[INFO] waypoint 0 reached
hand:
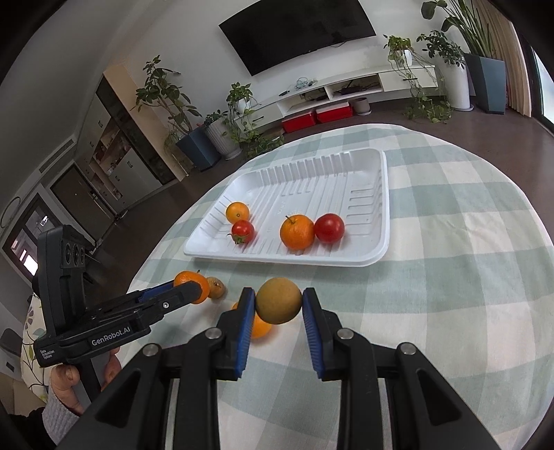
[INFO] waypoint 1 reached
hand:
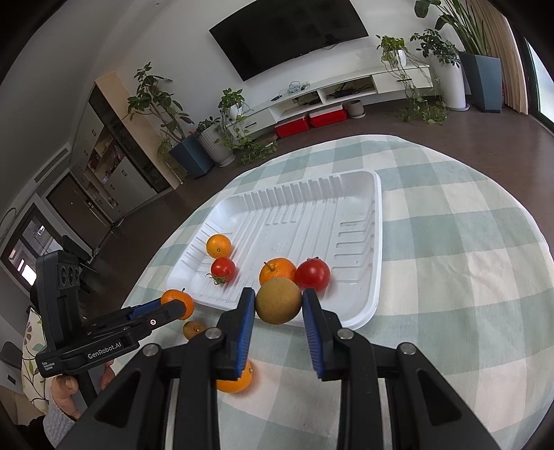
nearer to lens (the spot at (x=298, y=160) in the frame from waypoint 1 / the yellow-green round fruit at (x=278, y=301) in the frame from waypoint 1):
the yellow-green round fruit at (x=278, y=301) in the frame from waypoint 1
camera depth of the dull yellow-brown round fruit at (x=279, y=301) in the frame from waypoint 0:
11cm
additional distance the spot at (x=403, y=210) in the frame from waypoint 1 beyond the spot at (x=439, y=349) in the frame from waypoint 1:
10cm
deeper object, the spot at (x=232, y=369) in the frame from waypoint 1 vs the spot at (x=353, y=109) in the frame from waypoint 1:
the spot at (x=353, y=109) in the frame from waypoint 1
